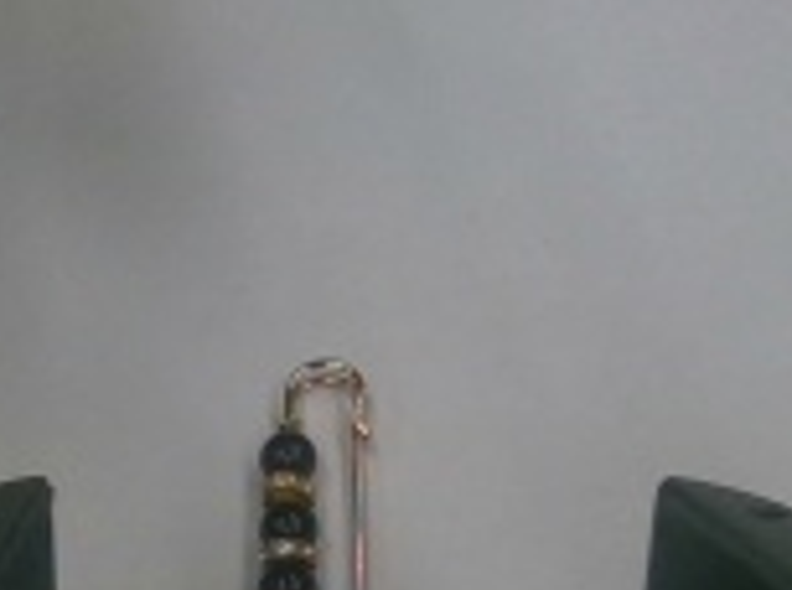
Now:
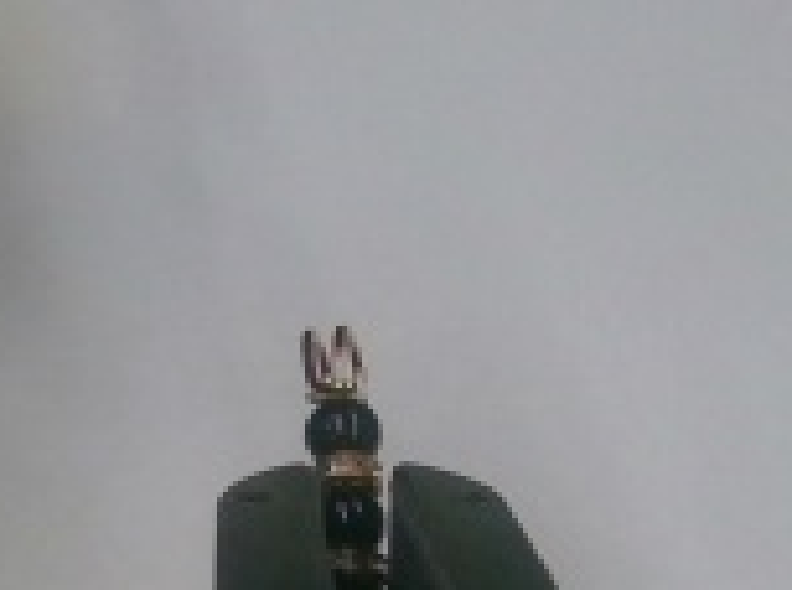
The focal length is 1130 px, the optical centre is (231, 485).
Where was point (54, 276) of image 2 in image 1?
[203, 179]
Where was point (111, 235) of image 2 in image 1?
[276, 122]
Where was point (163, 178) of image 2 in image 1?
[341, 47]
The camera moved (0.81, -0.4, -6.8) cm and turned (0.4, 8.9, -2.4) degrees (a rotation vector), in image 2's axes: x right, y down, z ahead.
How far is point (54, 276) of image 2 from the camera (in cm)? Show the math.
In image 1: (203, 179)
Lens distortion: small
Without the rotation = (203, 179) rotated by (-0.4, -8.9, 2.4) degrees = (38, 178)
Disparity in y = 178 - 276 = -98 px
Pixels from centre = 178 - 485 = -307 px
Depth = (focal length * move down - pixels from centre * move ahead) / disparity = (1130 * (-0.4) - (-307) * (-6.8)) / (-98) = (-452 - 2087.6) / (-98) = -2539.6 / (-98) = 25.9 cm
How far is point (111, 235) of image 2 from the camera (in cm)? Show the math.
In image 1: (276, 122)
Lens distortion: small
Without the rotation = (276, 122) rotated by (-0.4, -8.9, 2.4) degrees = (115, 127)
Disparity in y = 127 - 235 = -108 px
Pixels from centre = 127 - 485 = -358 px
Depth = (focal length * move down - pixels from centre * move ahead) / disparity = (1130 * (-0.4) - (-358) * (-6.8)) / (-108) = (-452 - 2434.4) / (-108) = -2886.4 / (-108) = 26.7 cm
